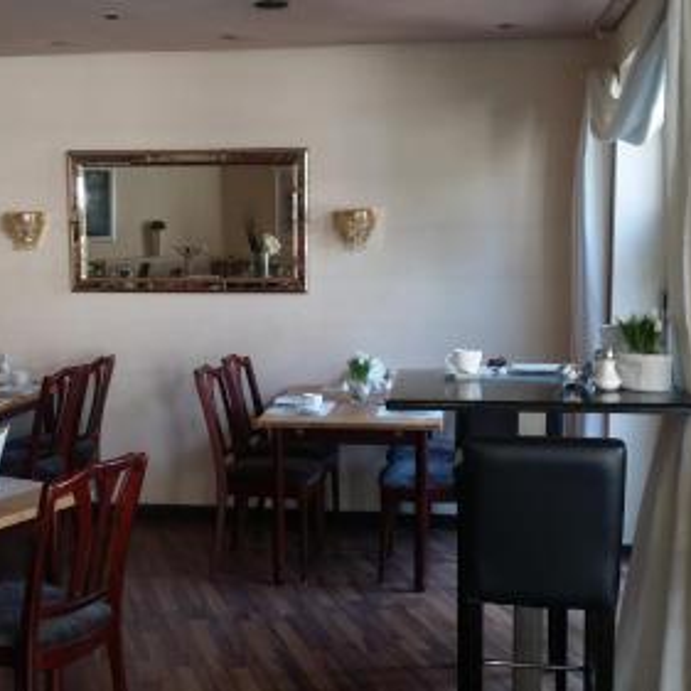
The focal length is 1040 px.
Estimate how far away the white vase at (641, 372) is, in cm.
269.2
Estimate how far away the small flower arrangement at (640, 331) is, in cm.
273.8
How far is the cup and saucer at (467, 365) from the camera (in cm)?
309.4
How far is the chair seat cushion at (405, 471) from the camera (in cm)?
445.9
